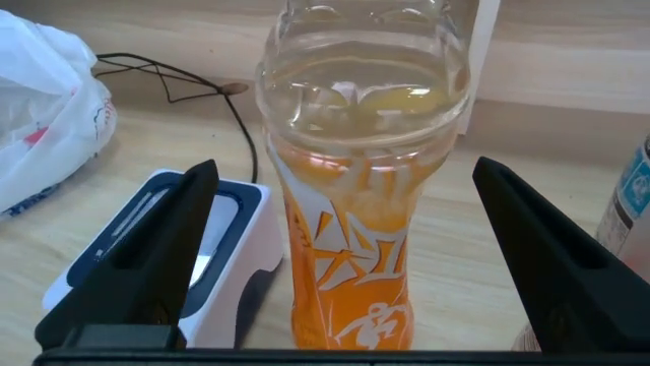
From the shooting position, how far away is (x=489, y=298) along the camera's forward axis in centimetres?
22.3

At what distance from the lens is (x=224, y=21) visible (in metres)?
0.50

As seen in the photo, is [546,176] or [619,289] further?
[546,176]

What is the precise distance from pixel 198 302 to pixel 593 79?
0.47m

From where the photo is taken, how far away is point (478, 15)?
0.30 meters

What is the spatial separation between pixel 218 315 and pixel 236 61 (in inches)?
17.89

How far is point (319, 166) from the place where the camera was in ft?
0.29

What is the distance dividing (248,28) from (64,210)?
1.123 feet

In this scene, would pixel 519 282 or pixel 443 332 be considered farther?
pixel 443 332

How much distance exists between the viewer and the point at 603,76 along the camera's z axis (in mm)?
369

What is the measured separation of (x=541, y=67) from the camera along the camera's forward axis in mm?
389

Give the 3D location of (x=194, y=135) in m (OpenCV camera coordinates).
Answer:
(-0.160, -0.064, 0.419)

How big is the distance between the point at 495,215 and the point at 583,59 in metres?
0.39

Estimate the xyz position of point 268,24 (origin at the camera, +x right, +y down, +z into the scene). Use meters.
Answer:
(-0.076, -0.234, 0.479)

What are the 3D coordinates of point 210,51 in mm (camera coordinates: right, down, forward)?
(-179, -220, 538)

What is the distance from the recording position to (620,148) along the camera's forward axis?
0.34m

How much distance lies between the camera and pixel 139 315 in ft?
0.23

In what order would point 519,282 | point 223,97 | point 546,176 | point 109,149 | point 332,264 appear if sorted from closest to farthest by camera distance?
point 519,282 < point 332,264 < point 546,176 < point 109,149 < point 223,97

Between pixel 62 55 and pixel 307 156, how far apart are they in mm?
447

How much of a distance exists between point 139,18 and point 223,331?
554 mm

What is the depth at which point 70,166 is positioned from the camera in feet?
1.12

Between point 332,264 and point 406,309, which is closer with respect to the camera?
point 332,264

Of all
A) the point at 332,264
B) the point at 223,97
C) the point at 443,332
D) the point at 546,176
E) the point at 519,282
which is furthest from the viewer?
the point at 223,97
